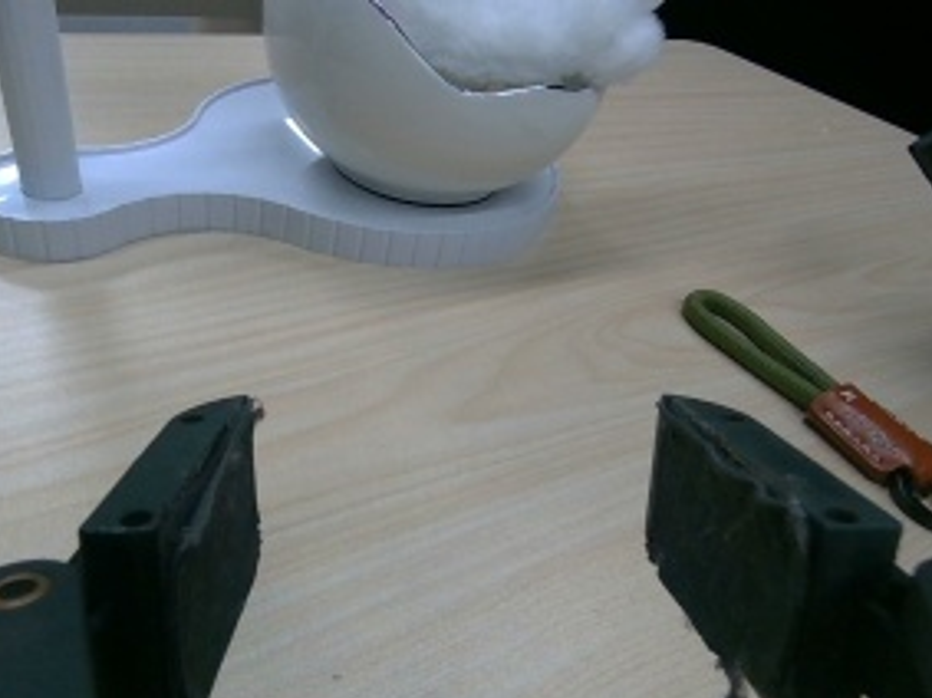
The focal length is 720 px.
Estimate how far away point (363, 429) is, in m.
0.205
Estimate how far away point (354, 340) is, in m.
0.235
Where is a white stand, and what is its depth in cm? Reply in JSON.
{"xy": [235, 176], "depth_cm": 27.7}
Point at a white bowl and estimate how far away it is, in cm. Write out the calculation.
Position in the image: (439, 143)
Edge pixels: (269, 54), (544, 163)
Span in pixels = sqrt((544 - 269)**2 + (163 - 54)**2) = 296 px
Physical span ~ 10.8 cm
Distance from the camera = focal length * physical span / span in pixels = 720 * 10.8 / 296 = 26.3 cm
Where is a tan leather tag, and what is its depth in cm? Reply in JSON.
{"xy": [871, 436], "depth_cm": 22.5}
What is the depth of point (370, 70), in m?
0.230
